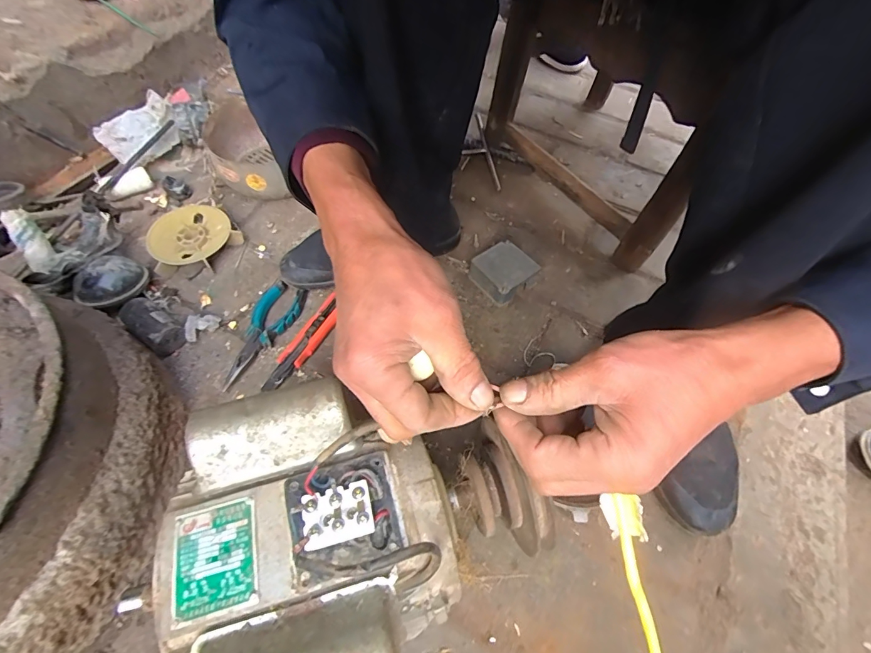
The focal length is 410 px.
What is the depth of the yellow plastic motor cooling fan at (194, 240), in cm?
60.0
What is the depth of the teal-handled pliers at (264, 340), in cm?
53.3
